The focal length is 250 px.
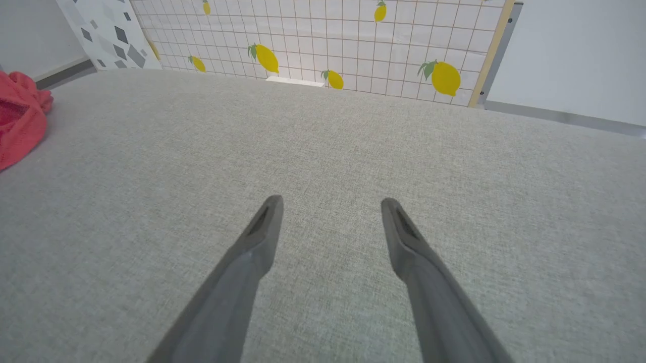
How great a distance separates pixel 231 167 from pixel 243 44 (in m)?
0.836

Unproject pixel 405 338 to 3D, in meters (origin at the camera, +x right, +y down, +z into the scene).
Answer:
(0.037, 0.073, 0.113)

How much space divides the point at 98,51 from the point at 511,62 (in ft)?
5.755

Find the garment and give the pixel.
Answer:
(17, 121)

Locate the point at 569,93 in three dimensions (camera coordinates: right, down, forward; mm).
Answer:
(762, -268, 745)

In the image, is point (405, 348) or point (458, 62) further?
point (458, 62)

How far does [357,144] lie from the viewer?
217 mm

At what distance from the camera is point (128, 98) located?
0.315 metres

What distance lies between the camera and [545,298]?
0.121 metres

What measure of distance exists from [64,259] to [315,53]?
2.618 feet

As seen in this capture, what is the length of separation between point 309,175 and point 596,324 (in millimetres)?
177

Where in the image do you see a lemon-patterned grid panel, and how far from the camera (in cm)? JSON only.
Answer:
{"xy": [353, 40], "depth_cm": 72.4}

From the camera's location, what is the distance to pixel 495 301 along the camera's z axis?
0.399ft

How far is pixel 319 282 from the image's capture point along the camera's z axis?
0.132 m

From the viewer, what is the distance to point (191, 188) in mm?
184

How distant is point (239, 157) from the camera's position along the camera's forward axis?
0.209 metres

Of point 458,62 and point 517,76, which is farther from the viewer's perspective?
point 517,76

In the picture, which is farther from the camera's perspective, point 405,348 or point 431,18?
point 431,18

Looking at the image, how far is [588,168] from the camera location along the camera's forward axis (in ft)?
0.630
